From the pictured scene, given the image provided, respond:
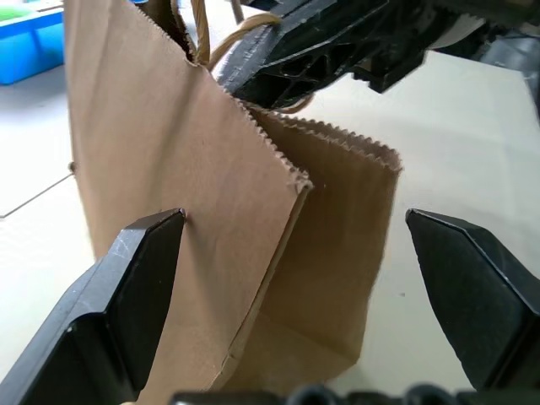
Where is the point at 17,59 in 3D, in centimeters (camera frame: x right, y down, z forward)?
(-26.2, -15.2, 34.2)

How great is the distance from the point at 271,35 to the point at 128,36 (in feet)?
0.216

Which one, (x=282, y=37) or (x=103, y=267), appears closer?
(x=103, y=267)

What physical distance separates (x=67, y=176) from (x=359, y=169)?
24.6 cm

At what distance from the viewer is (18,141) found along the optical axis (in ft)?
0.930

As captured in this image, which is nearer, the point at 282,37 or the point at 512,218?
the point at 282,37

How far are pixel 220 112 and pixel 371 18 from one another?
0.174ft

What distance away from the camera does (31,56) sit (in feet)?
1.161

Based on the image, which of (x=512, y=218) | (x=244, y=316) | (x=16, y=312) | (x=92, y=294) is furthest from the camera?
(x=512, y=218)

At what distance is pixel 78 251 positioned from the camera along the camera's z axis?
0.205 meters

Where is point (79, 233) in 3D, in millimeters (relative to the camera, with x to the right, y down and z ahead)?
(-124, 19, 217)

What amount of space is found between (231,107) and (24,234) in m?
0.199

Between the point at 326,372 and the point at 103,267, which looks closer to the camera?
the point at 103,267

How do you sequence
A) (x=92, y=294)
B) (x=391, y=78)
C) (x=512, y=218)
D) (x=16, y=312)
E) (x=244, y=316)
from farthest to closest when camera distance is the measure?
1. (x=512, y=218)
2. (x=16, y=312)
3. (x=391, y=78)
4. (x=244, y=316)
5. (x=92, y=294)

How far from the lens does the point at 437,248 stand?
0.289 ft

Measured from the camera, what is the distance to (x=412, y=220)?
100mm

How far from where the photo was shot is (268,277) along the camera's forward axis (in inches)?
3.18

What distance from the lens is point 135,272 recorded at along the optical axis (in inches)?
2.64

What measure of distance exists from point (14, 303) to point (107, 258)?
0.155 meters

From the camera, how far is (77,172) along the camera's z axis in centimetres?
24.5

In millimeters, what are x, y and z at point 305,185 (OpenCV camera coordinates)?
(8, -4, 70)

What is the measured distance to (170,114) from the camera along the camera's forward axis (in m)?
0.109
